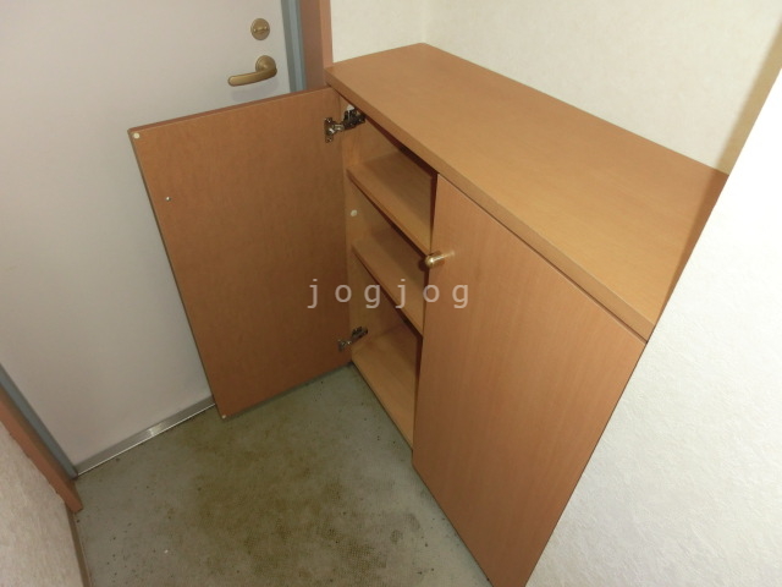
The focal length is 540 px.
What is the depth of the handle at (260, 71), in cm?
120.1
